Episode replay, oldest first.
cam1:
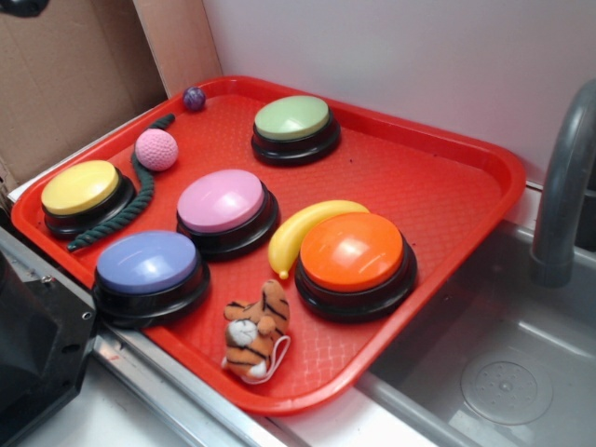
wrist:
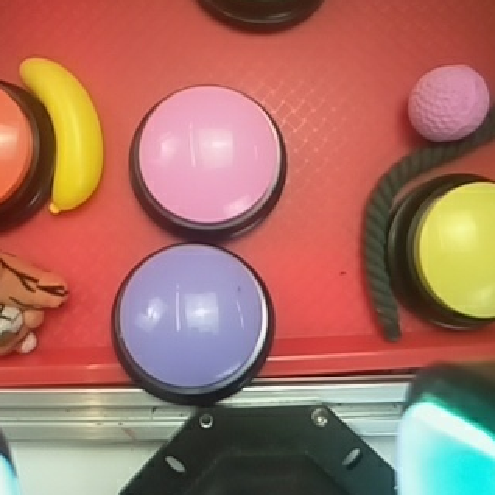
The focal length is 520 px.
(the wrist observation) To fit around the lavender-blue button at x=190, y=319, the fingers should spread 7.8 cm.
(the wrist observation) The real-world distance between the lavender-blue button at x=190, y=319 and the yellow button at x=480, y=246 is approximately 15.1 cm.
